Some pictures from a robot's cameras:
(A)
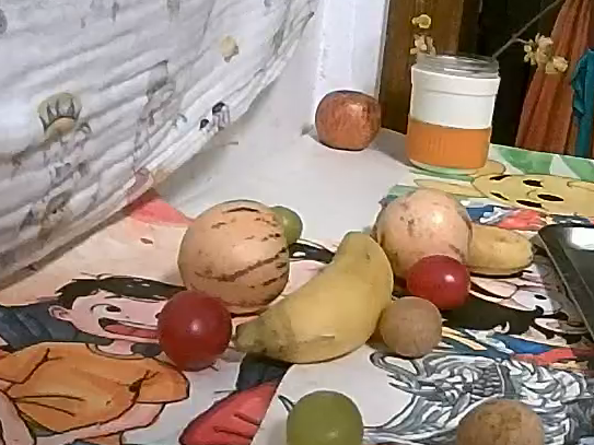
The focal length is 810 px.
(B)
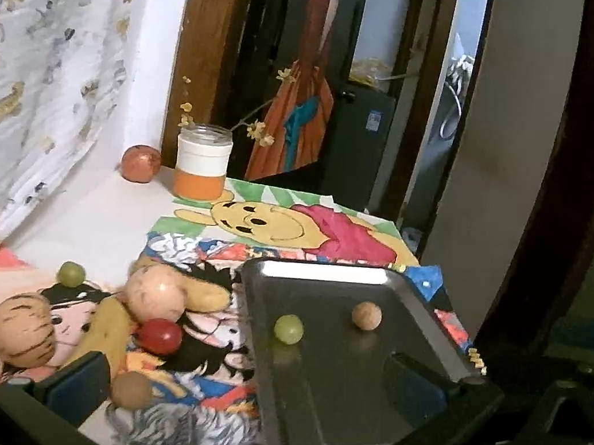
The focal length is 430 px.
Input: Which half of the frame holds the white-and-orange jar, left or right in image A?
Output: right
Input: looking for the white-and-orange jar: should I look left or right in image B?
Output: left
